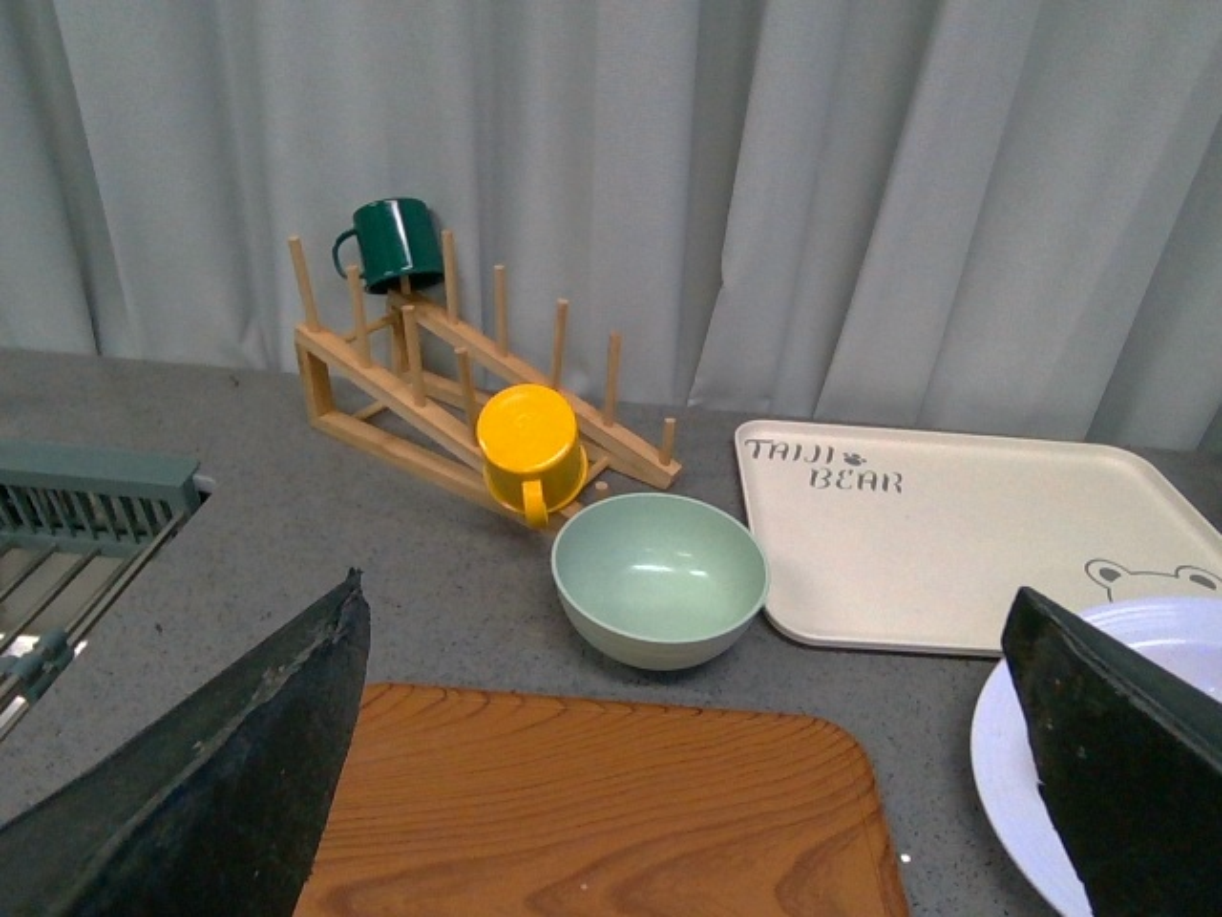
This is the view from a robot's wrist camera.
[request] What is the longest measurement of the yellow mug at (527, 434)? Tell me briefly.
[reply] around 9.5 cm
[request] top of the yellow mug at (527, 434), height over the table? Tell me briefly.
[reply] Its top is 11.5 cm up.
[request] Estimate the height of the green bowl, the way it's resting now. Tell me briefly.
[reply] It stands 5.6 cm high.
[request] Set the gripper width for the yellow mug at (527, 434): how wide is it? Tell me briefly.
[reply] Approximately 6.6 cm.
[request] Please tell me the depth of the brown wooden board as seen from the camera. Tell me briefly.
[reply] 38.1 cm, roughly.
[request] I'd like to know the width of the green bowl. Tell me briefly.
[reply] Best guess: 13.3 cm.
